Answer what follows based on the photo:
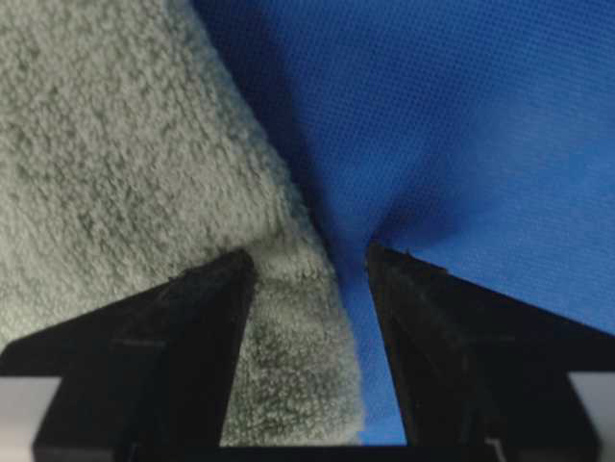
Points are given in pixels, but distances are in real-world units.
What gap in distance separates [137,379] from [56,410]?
0.010m

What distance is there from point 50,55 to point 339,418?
11.4 centimetres

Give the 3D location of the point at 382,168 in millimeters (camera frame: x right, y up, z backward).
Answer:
(19, 17, -147)

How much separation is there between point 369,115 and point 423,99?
13mm

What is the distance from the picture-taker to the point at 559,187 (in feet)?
0.487

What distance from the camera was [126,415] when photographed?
7.7 centimetres

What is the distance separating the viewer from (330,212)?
150mm

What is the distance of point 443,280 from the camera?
12.0 centimetres

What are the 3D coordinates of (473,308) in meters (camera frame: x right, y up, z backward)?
(0.028, -0.011, -0.103)

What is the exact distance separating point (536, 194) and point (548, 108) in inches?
0.81

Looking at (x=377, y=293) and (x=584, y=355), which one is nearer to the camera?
(x=584, y=355)

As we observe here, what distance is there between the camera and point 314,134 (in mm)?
143

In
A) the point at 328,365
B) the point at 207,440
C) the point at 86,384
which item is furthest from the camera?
the point at 328,365

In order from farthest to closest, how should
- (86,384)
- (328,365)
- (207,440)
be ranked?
(328,365) > (207,440) > (86,384)

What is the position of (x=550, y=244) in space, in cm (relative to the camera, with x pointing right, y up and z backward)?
(6.1, -0.1, -15.4)

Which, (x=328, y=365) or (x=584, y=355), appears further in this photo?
(x=328, y=365)

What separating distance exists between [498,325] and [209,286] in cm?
5.3

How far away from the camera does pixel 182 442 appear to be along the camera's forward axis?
10.5 cm

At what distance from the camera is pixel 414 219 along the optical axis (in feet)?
0.495

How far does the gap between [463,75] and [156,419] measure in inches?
3.90

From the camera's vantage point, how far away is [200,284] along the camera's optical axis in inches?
4.74

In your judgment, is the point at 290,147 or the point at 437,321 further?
the point at 290,147

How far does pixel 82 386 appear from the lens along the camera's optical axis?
79mm
